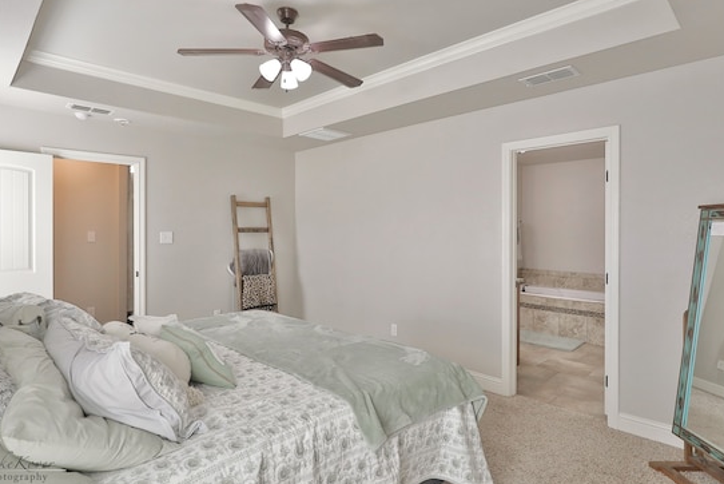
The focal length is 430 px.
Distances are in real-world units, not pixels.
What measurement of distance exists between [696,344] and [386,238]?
267 cm

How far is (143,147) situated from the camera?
4.13 metres

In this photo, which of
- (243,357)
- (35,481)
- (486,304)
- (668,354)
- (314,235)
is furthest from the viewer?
(314,235)

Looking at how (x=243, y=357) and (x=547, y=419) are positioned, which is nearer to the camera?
(x=243, y=357)

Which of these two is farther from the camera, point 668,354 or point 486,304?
point 486,304

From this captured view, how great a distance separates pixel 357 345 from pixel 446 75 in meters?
2.08

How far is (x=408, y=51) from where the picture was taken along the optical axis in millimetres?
3105

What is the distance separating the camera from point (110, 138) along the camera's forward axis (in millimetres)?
3929

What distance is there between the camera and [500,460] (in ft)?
8.47

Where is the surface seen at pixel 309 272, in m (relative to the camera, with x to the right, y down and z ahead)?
(-0.66, 0.37, 5.34)

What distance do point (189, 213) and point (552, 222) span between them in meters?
4.91

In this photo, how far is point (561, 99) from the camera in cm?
321

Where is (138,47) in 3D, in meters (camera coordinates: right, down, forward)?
(-1.57, -1.36, 2.93)

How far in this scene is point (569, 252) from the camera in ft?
20.0

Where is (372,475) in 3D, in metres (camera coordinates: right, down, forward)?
(0.04, 0.93, 1.73)

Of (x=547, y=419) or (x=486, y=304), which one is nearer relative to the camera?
(x=547, y=419)

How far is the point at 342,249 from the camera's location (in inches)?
195

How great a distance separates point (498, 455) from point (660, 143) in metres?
2.23

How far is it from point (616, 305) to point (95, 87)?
418 cm

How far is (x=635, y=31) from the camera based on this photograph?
7.68 feet

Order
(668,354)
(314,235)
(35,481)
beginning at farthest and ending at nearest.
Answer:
(314,235) → (668,354) → (35,481)

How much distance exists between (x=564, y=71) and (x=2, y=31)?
3.26 meters

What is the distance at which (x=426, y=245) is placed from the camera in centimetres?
413
